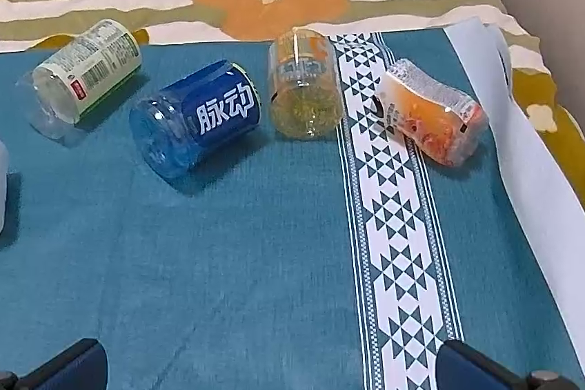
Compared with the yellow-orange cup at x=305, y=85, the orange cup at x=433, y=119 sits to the right in the photo.
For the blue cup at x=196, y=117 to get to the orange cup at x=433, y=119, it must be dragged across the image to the right.
